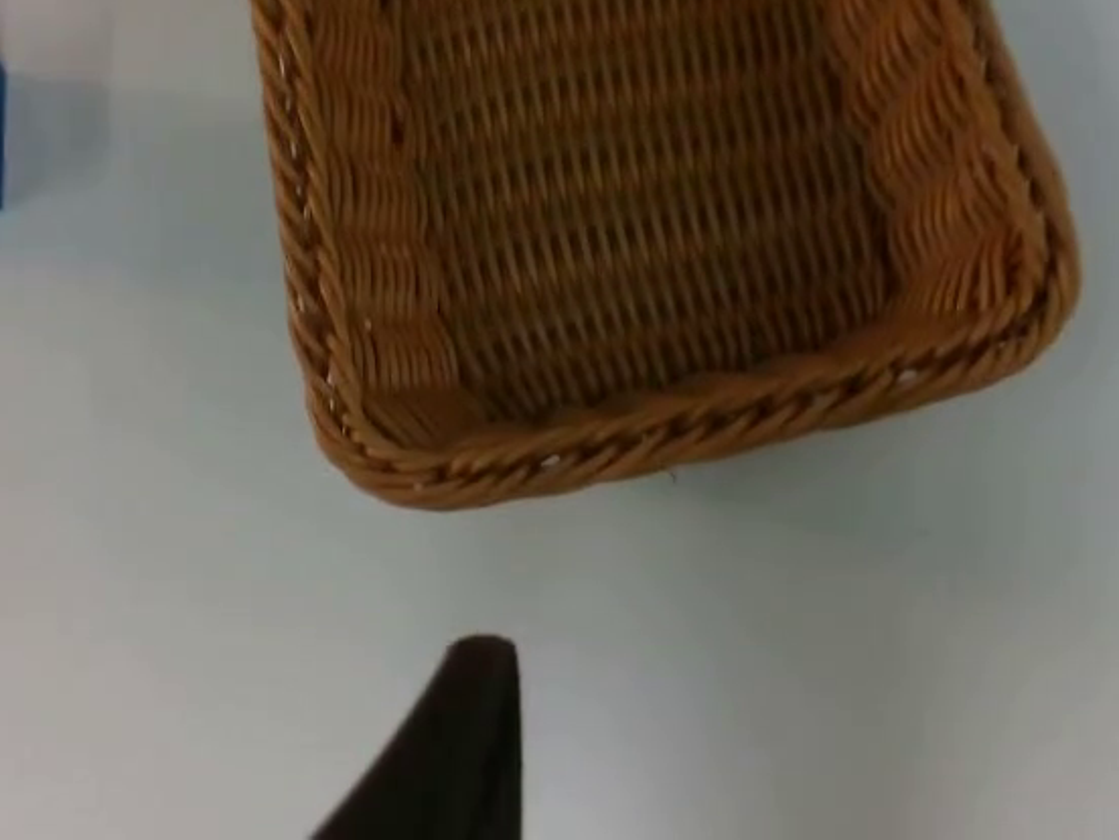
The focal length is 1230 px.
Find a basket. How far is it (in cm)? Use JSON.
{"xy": [639, 429], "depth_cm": 29.3}
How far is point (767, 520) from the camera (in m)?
0.352
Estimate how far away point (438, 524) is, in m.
0.355
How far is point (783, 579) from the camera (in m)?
0.347
